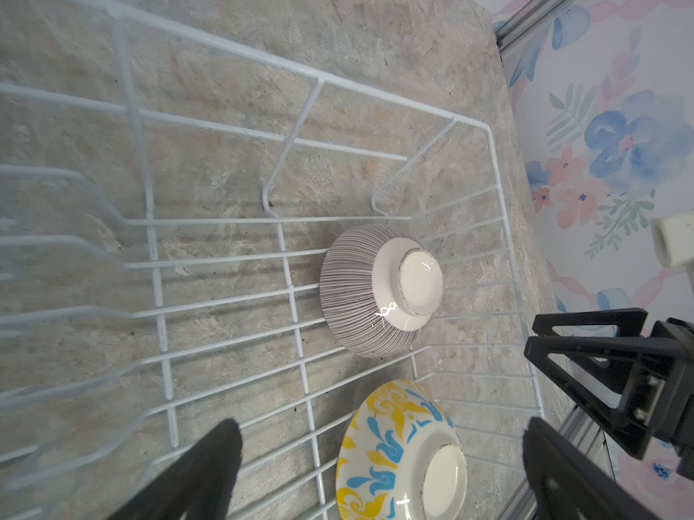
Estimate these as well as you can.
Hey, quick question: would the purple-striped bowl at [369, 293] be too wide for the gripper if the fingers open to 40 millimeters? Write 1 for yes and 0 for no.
1
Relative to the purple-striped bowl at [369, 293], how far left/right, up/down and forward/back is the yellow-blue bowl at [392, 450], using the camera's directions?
right: 17 millimeters, down: 104 millimeters and back: 5 millimeters
